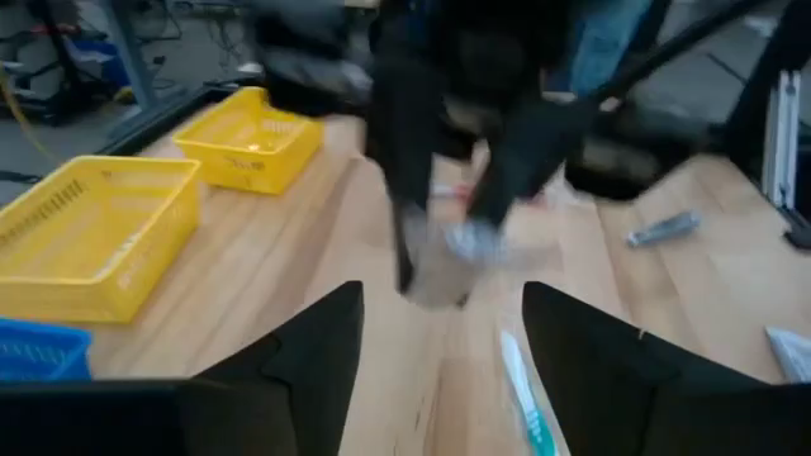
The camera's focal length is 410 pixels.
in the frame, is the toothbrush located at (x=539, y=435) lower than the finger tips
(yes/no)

Yes

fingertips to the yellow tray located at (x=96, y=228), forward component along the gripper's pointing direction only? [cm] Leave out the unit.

24.3

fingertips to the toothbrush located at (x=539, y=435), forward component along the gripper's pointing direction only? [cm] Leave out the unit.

8.2

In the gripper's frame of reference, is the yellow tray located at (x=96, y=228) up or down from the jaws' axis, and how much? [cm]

6.5 down

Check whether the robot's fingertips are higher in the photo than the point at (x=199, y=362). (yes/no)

Yes

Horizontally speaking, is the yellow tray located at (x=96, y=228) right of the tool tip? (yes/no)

No

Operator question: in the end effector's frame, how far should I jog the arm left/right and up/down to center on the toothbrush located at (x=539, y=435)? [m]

0.064 to the right, 0.133 down

